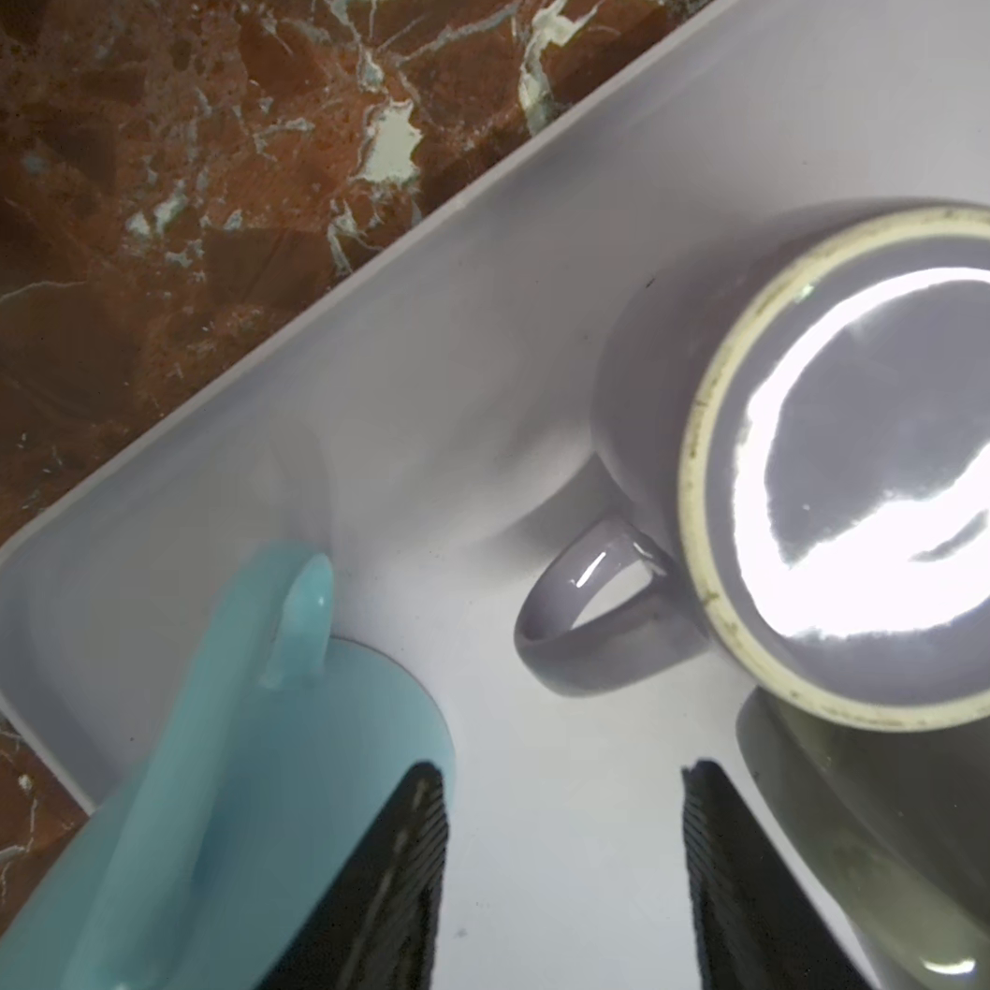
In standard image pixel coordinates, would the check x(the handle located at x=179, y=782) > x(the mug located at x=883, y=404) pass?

No.

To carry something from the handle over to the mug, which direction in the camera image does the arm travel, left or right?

Right.

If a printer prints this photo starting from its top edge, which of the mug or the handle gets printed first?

The mug.

